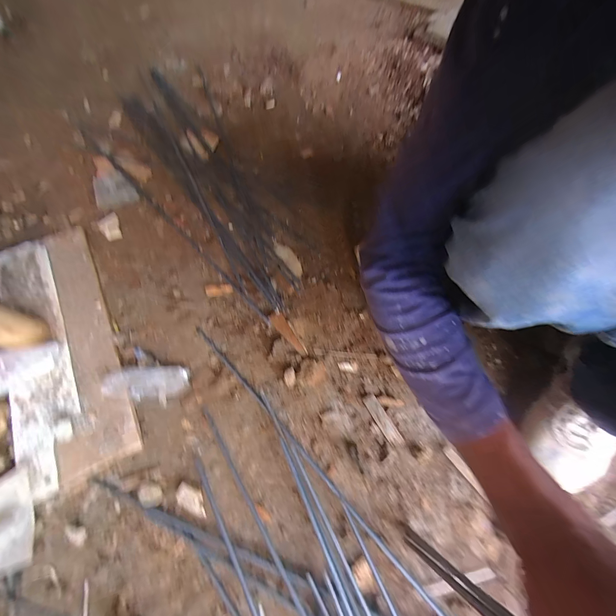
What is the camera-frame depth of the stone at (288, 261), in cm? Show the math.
Edge pixels: (275, 241), (302, 274)
Real span parallel to the image plane ≈ 8.8 cm
Apparent span = √((302 − 275)² + (274 − 241)²) = 43 px
Focal length ≈ 280 px
Distance from the camera = focal length × real span / apparent span = 280 × 8.8 / 43 = 57.3 cm
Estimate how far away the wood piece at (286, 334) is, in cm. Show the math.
Edge pixels: (269, 315), (307, 353)
Real span parallel to the image plane ≈ 9.9 cm
Apparent span = √((307 − 269)² + (353 − 315)²) = 54 px
Distance from the camera = focal length × real span / apparent span = 280 × 9.9 / 54 = 51.3 cm
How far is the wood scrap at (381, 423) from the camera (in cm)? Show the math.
Edge pixels: (367, 396), (399, 445)
Real span parallel to the image plane ≈ 9.6 cm
Apparent span = √((399 − 367)² + (445 − 396)²) = 59 px
Distance from the camera = focal length × real span / apparent span = 280 × 9.6 / 59 = 45.6 cm
